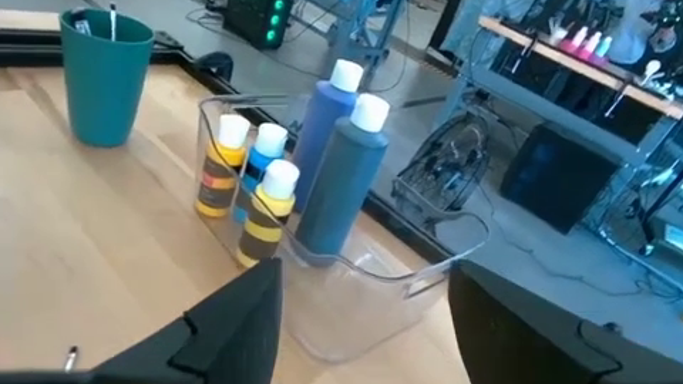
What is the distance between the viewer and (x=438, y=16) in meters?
4.837

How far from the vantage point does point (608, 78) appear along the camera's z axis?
100.28 inches

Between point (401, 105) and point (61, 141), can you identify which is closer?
point (61, 141)

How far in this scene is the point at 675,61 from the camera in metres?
2.753

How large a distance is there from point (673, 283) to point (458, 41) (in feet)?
9.123

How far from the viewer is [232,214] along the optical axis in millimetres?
454

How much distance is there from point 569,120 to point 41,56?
2699mm

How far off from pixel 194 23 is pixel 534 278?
2.988 m

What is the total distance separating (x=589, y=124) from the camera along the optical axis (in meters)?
2.615

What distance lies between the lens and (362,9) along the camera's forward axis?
3.455m

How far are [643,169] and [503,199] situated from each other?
0.848 m

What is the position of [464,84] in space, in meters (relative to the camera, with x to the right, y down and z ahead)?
(0.827, -0.724, 3.153)

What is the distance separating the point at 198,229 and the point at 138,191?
7.5 centimetres

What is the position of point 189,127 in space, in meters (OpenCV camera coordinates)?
(-0.193, -0.082, 0.583)

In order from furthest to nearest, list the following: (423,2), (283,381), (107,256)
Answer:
(423,2) > (107,256) > (283,381)

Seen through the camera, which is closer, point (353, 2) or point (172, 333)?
point (172, 333)

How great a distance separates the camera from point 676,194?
293.2cm

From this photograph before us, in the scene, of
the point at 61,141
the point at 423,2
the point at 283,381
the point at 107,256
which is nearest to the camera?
the point at 283,381

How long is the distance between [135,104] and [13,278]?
225 mm

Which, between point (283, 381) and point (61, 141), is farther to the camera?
point (61, 141)

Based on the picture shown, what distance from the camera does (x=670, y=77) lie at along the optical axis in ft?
8.844

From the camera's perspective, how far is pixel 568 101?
9.354 feet

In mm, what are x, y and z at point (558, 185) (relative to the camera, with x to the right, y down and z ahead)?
(1238, -36, 2673)
